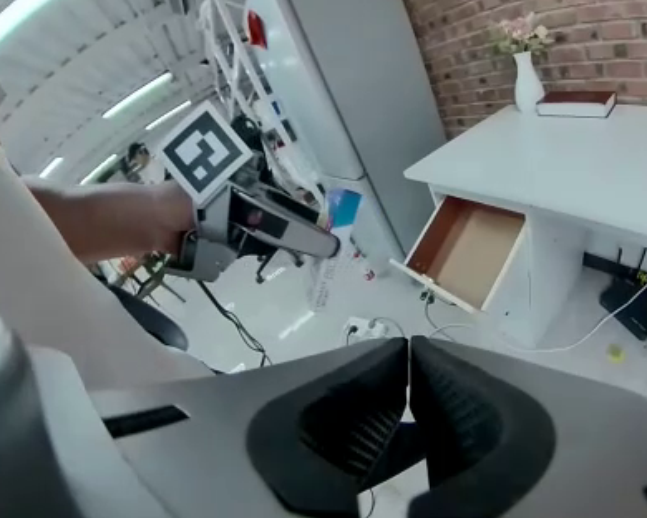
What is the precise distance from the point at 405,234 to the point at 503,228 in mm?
637

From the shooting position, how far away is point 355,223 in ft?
4.663

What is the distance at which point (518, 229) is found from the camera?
0.559 m

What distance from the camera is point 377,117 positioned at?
0.932m

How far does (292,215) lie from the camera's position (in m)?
0.242

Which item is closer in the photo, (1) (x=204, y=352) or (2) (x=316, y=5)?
(2) (x=316, y=5)

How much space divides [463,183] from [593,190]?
0.943 feet

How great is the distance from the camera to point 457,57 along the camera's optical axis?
2.542 feet

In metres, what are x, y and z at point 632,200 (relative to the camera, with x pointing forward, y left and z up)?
(0.198, -0.495, 0.072)

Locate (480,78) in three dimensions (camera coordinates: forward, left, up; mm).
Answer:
(753, -642, 782)

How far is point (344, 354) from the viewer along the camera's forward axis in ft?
0.325

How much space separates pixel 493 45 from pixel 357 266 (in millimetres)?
1549

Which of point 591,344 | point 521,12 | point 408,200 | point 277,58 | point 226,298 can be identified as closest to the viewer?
point 521,12

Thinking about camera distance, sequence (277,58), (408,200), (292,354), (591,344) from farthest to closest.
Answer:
(292,354) → (408,200) → (277,58) → (591,344)

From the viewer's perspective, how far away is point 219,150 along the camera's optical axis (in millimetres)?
202

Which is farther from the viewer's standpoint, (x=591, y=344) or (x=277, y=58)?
(x=277, y=58)

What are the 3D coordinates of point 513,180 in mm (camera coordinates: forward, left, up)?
(409, -399, 160)

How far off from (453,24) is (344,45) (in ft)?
1.659

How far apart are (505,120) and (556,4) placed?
46.6 cm

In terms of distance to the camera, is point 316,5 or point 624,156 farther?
point 316,5

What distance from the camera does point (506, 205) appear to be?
0.441m

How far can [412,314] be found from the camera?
4.172ft

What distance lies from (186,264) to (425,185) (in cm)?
117.7
